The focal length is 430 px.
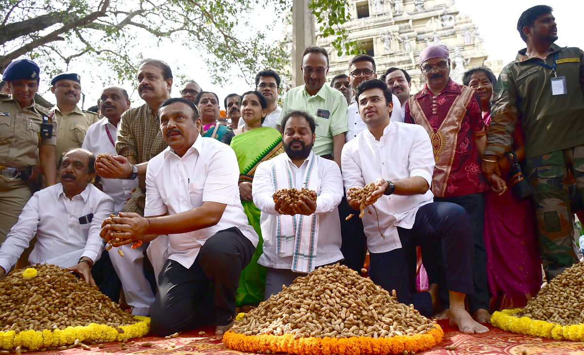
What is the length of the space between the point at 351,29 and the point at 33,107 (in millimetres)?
19603

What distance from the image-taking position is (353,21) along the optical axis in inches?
881

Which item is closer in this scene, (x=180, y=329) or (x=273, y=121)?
(x=180, y=329)

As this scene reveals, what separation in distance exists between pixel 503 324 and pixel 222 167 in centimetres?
239

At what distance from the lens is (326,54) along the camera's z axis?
16.0ft

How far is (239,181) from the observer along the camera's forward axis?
4516 mm

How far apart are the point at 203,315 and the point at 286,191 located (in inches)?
47.7

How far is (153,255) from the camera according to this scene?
360cm

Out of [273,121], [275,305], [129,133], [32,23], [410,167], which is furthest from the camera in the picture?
[32,23]

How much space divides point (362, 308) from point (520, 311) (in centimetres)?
134

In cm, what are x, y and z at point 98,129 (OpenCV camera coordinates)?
(-218, -54, 484)

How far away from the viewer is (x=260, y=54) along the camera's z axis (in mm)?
10797

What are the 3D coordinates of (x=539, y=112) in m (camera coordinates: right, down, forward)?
(2.16, -0.57, 3.77)

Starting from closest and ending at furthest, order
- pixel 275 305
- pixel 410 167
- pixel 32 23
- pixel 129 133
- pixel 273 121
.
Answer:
pixel 275 305 → pixel 410 167 → pixel 129 133 → pixel 273 121 → pixel 32 23

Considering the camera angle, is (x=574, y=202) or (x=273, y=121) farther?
(x=273, y=121)

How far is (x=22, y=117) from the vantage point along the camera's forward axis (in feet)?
15.0

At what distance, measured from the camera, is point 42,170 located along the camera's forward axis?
4840mm

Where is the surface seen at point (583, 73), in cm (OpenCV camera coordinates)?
(250, -89, 370)

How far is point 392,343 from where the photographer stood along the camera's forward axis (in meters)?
2.35

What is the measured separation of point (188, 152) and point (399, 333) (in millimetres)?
2173

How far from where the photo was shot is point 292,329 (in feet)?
8.30

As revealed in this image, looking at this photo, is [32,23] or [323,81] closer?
[323,81]

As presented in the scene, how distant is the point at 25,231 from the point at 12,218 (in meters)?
0.79
